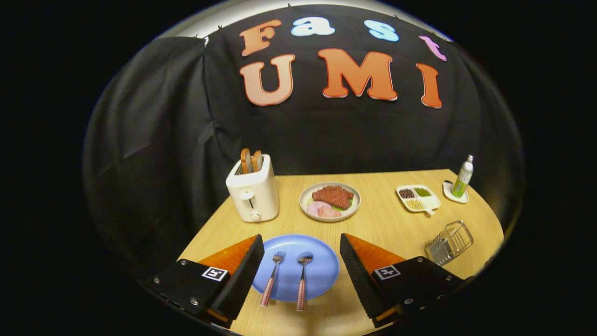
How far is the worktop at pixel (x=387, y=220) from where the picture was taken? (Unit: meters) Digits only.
0.377
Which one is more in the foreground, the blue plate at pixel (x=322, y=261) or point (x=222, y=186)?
blue plate at pixel (x=322, y=261)
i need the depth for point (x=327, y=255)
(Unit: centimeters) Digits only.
28.2
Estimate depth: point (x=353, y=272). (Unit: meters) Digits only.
0.088
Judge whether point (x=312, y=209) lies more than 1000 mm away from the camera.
no
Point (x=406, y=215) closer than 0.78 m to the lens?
yes
